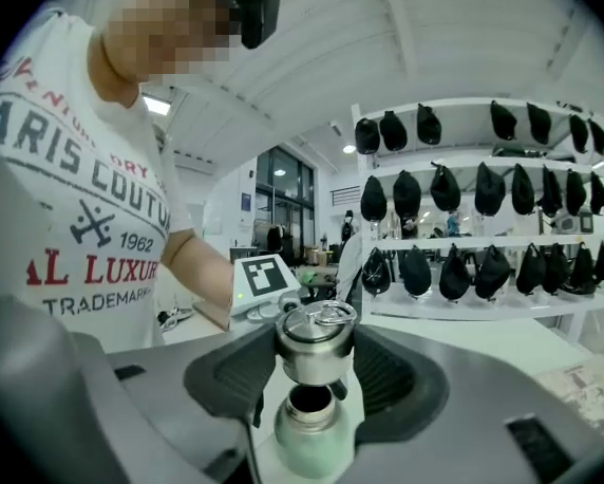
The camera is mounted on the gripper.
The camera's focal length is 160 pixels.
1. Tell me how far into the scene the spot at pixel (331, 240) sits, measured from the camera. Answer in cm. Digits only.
708.1
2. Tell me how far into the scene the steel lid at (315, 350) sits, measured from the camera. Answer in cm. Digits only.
9.2
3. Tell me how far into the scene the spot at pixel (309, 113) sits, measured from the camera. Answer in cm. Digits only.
179.0
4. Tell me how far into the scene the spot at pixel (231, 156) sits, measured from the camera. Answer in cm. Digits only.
282.5
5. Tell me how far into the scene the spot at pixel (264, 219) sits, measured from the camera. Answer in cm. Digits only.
490.3
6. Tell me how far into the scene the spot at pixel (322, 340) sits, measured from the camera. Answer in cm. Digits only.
9.4
